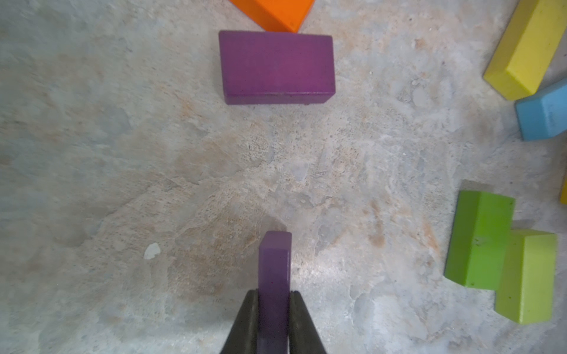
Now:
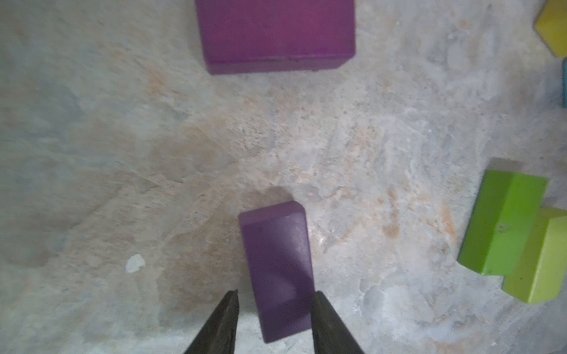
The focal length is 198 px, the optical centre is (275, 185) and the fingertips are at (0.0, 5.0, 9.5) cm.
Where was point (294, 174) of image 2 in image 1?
[289, 183]
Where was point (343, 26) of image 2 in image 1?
[326, 73]
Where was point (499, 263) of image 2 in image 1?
[481, 277]
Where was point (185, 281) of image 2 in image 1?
[192, 272]
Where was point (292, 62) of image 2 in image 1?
[287, 97]
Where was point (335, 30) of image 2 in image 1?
[320, 76]
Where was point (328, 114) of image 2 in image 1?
[317, 137]
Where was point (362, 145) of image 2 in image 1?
[346, 163]
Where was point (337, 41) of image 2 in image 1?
[322, 83]
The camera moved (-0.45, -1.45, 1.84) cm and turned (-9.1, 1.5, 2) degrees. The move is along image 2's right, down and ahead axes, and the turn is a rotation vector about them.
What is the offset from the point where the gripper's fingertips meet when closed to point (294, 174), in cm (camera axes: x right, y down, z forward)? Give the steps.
Same point in image 1: (289, 183)
Lens distortion: small
Without the rotation = (289, 183) rotated by (9.1, -1.5, -2) degrees = (283, 151)
Disparity in y = 151 − 174 = -23 px
Pixels from centre = 151 − 185 = -34 px
Depth = (focal length × move down − pixels from centre × move ahead) ÷ disparity = (198 × (-1.45) − (-34) × 1.84) ÷ (-23) = (-287.1 − (-62.56)) ÷ (-23) = -224.54 ÷ (-23) = 9.8 cm
Right of the camera = (x − centre x) × depth ÷ focal length = (294 − 275) × 9.8 ÷ 198 = 0.9 cm
Down from the camera = (y − centre y) × depth ÷ focal length = (174 − 185) × 9.8 ÷ 198 = -0.5 cm
Offset = (right, down, depth) − fingertips = (0.9, -0.5, 9.8) − (0.0, 5.0, 9.5) = (0.9, -5.5, 0.3) cm
Is that point where the fingertips would close? no
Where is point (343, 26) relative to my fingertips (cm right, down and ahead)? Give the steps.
Same point in image 1: (326, 73)
Lens distortion: small
Without the rotation = (326, 73) rotated by (9.1, -1.5, -2) degrees = (321, 26)
Disparity in x = 321 − 343 = -22 px
Pixels from centre = 321 − 275 = 46 px
Depth = (focal length × move right − pixels from centre × move ahead) ÷ disparity = (198 × (-0.45) − 46 × 1.84) ÷ (-22) = (-89.1 − 84.64) ÷ (-22) = -173.74 ÷ (-22) = 7.9 cm
Right of the camera ≈ 2.7 cm
Down from the camera ≈ -6.0 cm
Offset = (right, down, depth) − fingertips = (2.7, -6.0, 7.9) − (0.0, 5.0, 9.5) = (2.7, -11.0, -1.6) cm
Is that point where the fingertips would close? no
